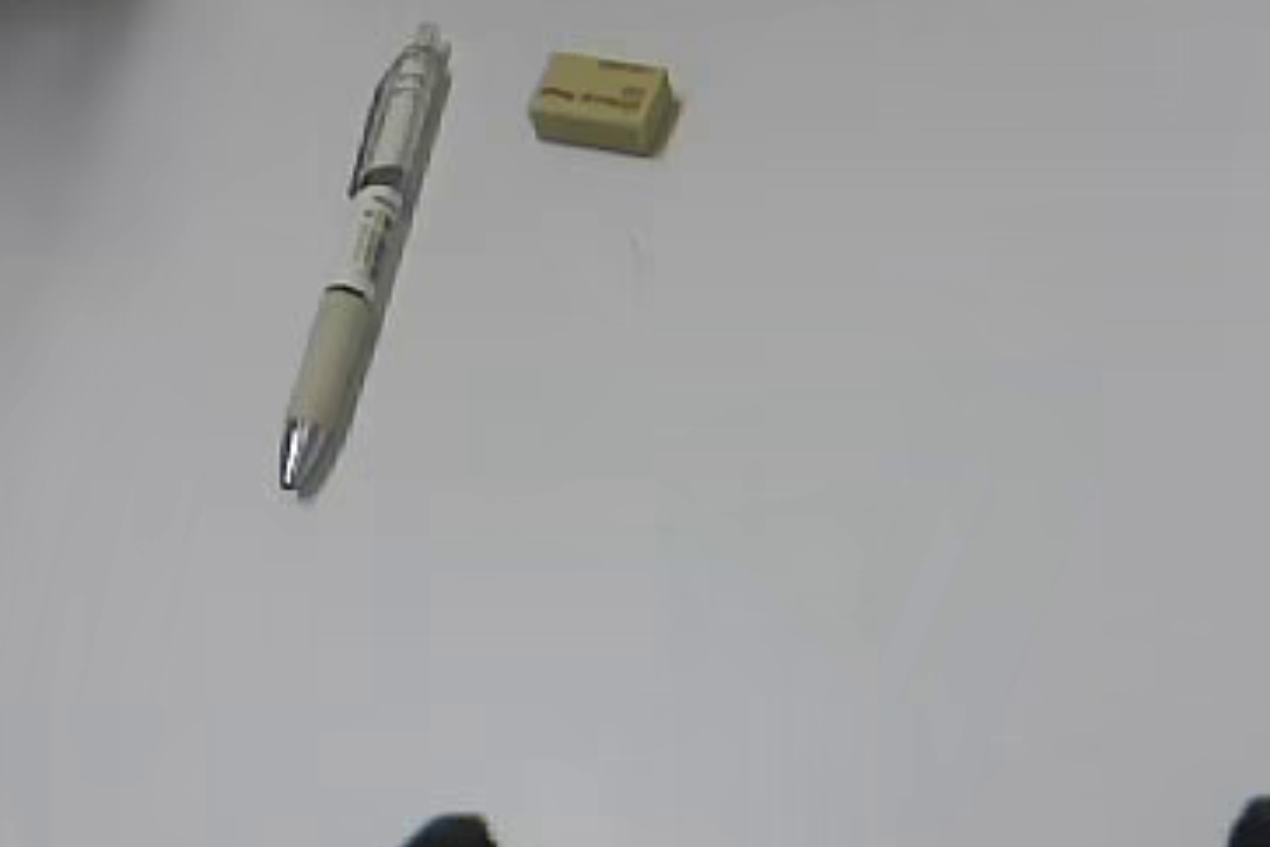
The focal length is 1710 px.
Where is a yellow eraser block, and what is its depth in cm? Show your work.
Location: (593, 103)
Edges: (537, 93), (672, 114)
Apparent size = sqrt((672 - 537)^2 + (114 - 93)^2) = 137 px
True size: about 3.4 cm
Distance = focal length * true size / apparent size = 1710 * 3.4 / 137 = 42.4 cm
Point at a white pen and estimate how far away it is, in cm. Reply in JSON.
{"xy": [407, 103], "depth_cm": 44.5}
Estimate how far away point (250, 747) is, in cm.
35.8
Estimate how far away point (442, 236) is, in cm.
42.5
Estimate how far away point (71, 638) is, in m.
0.375
